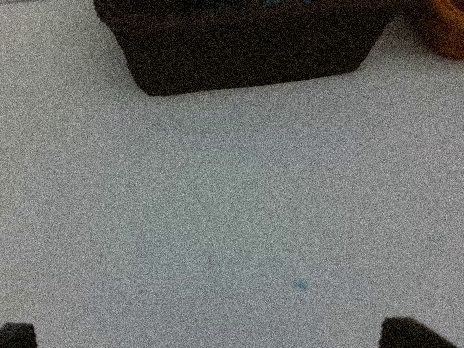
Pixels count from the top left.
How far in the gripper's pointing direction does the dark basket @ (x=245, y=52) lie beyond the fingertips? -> 43.0 centimeters
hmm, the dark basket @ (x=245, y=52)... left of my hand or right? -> right
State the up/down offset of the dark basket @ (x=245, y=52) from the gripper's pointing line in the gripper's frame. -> up by 1.7 centimeters
